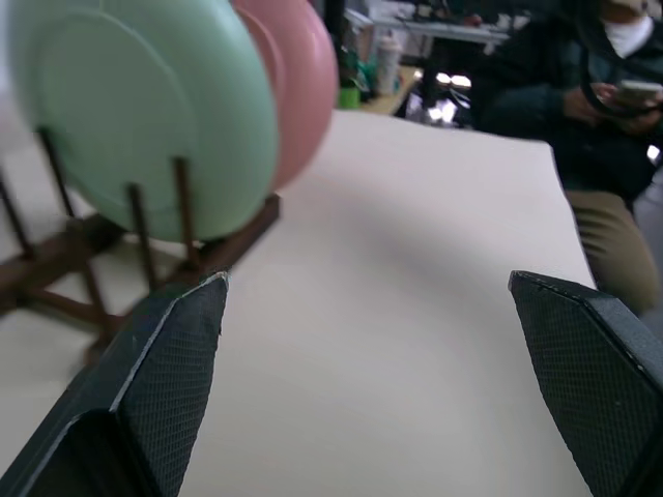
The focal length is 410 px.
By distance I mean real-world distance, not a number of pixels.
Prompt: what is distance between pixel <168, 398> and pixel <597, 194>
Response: approx. 106.6 centimeters

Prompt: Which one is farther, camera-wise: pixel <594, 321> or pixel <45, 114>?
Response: pixel <45, 114>

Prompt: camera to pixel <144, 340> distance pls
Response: approx. 6.5 centimeters

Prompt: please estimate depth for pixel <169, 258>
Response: approx. 30.9 centimeters

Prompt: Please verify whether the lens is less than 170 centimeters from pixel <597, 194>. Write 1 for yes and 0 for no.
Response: 1

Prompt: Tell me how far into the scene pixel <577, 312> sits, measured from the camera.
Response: approx. 7.4 centimeters

